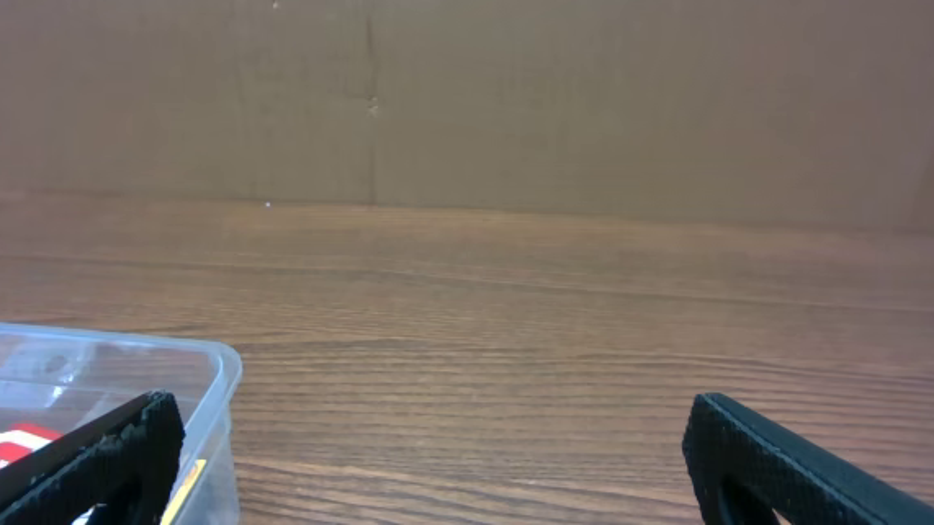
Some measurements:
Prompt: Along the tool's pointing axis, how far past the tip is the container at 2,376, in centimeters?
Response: 14

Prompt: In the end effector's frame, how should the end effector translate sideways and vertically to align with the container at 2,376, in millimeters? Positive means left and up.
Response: (219, -111)

